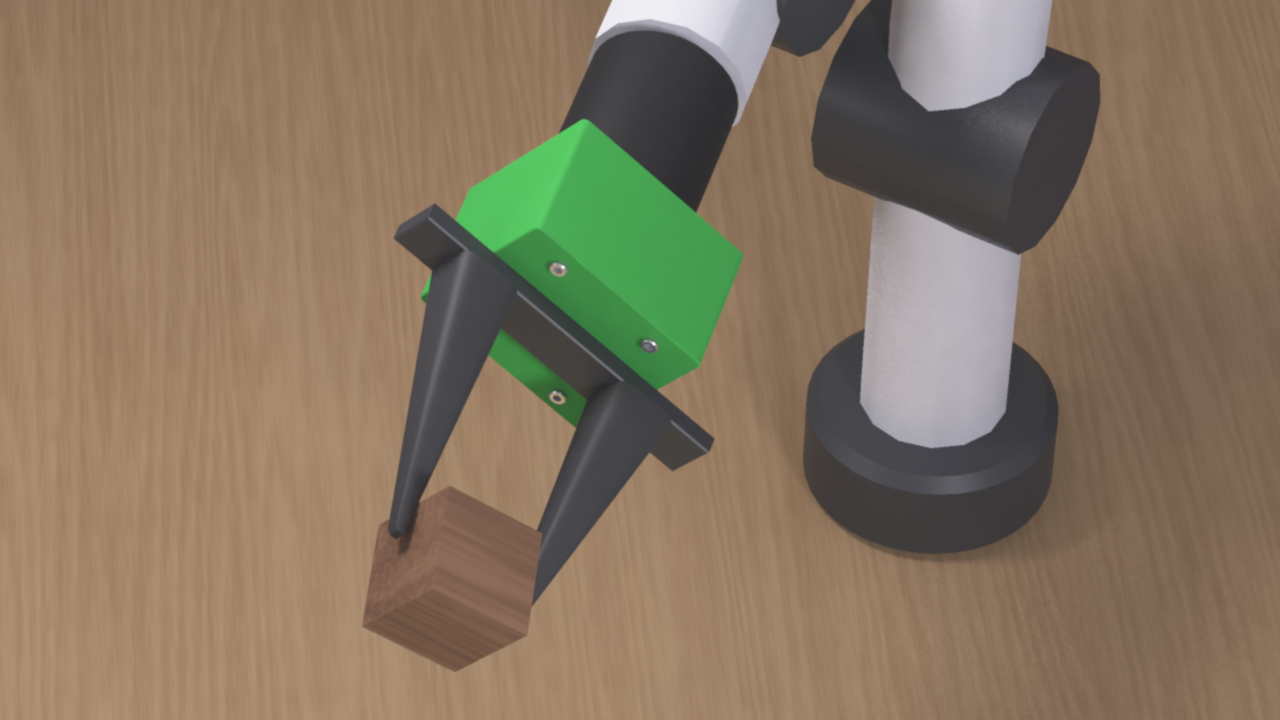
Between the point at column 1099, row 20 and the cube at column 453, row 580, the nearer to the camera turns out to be the cube at column 453, row 580.
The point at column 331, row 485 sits 161 cm from the camera.
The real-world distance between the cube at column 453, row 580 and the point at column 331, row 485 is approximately 34 cm.
